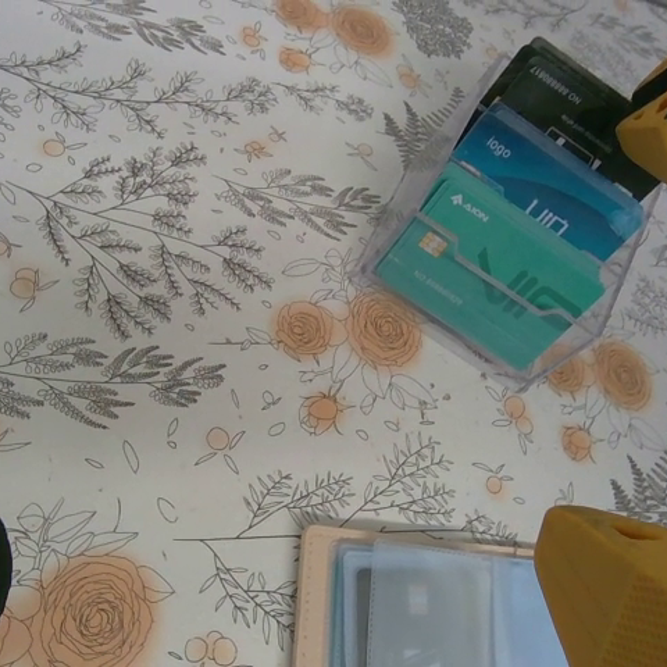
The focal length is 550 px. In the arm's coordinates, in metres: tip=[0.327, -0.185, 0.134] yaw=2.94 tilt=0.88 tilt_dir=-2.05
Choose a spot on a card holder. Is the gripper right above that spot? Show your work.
Card holder: pixel (314, 612)
Where the gripper would land: (168, 549)
Offset right in the picture ≈ 0.058 m
Offset up in the picture ≈ -0.023 m
Picture right, in the arm's axes = (cos(yaw), sin(yaw)) = (cos(2.94), sin(2.94)) = (-0.980, 0.200)
Picture up, in the arm's axes = (-sin(yaw), cos(yaw)) = (-0.200, -0.980)
Move = offset right * picture right + offset up * picture up = 0.058 * (-0.980, 0.200) + (-0.023) * (-0.200, -0.980) = (-0.052, 0.034) m
Target = tip + move = (0.327, -0.185) + (-0.052, 0.034) = (0.275, -0.151) m
Length of the move = sqrt((-0.052)^2 + 0.034^2) = 0.062 m
Lined up (within 0.02 m)? 0.062 >= 0.02, so no
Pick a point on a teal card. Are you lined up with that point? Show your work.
Teal card: pixel (488, 285)
Where the gripper would land: (168, 549)
Offset right in the picture ≈ 0.135 m
Offset up in the picture ≈ 0.111 m
Picture right, in the arm's axes = (cos(yaw), sin(yaw)) = (cos(2.94), sin(2.94)) = (-0.980, 0.200)
Picture up, in the arm's axes = (-sin(yaw), cos(yaw)) = (-0.200, -0.980)
Move = offset right * picture right + offset up * picture up = 0.135 * (-0.980, 0.200) + 0.111 * (-0.200, -0.980) = (-0.154, -0.082) m
Target = tip + move = (0.327, -0.185) + (-0.154, -0.082) = (0.173, -0.267) m
Length of the move = sqrt((-0.154)^2 + (-0.082)^2) = 0.174 m
Lined up (within 0.02 m)? 0.174 >= 0.02, so no
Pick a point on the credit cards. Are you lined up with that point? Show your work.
Credit cards: pixel (432, 612)
Where the gripper would land: (168, 549)
Offset right in the picture ≈ 0.108 m
Offset up in the picture ≈ -0.025 m
Picture right, in the arm's axes = (cos(yaw), sin(yaw)) = (cos(2.94), sin(2.94)) = (-0.980, 0.200)
Picture up, in the arm's axes = (-sin(yaw), cos(yaw)) = (-0.200, -0.980)
Move = offset right * picture right + offset up * picture up = 0.108 * (-0.980, 0.200) + (-0.025) * (-0.200, -0.980) = (-0.101, 0.046) m
Target = tip + move = (0.327, -0.185) + (-0.101, 0.046) = (0.226, -0.139) m
Length of the move = sqrt((-0.101)^2 + 0.046^2) = 0.111 m
Lined up (within 0.02 m)? 0.111 >= 0.02, so no
